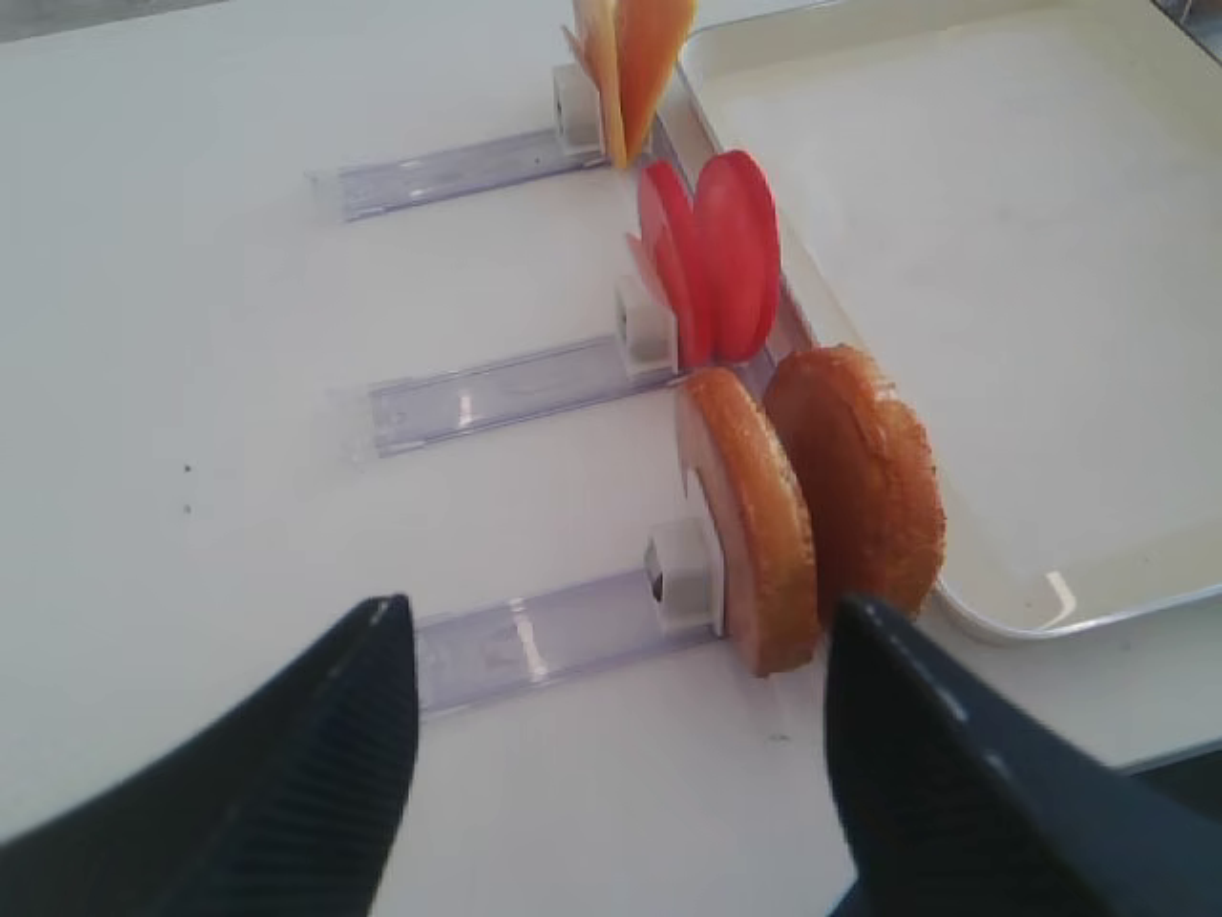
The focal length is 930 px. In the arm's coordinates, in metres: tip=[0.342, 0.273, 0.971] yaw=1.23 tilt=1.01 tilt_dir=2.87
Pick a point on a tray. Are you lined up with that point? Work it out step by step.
Tray: pixel (991, 266)
Where the gripper would land, going straight down: (688, 902)
Gap right in the image: about 0.150 m
Gap up in the image: about 0.251 m
Image right, in the arm's axes = (cos(yaw), sin(yaw)) = (cos(1.23), sin(1.23)) = (0.334, 0.942)
Image up, in the arm's axes = (-sin(yaw), cos(yaw)) = (-0.942, 0.334)
Move = gap right * image right + gap up * image up = 0.150 * (0.334, 0.942) + 0.251 * (-0.942, 0.334) = (-0.186, 0.225) m
Goal = tip + move = (0.342, 0.273) + (-0.186, 0.225) = (0.156, 0.498) m
Distance to move = sqrt((-0.186)^2 + 0.225^2) = 0.292 m
Lined up (within 0.02 m)? 0.292 >= 0.02, so no
